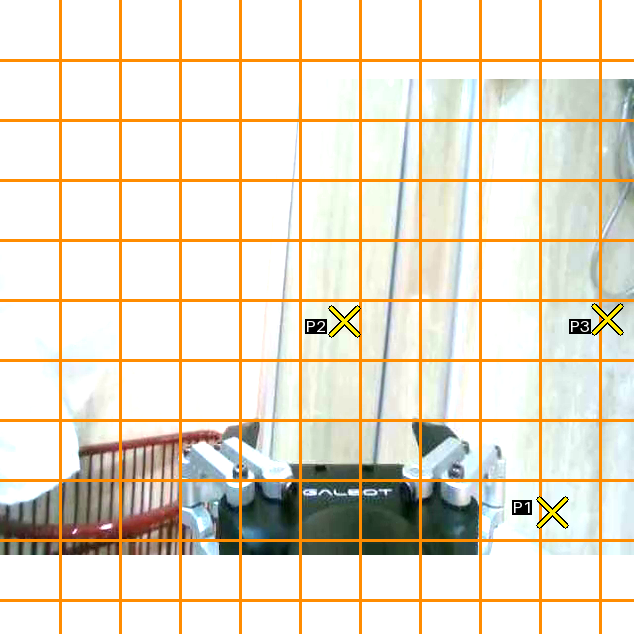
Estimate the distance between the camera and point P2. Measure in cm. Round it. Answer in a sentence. I'd say 56cm.
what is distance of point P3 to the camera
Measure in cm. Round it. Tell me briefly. Somewhere near 90cm.
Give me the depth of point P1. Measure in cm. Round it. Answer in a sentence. The depth is 96cm.
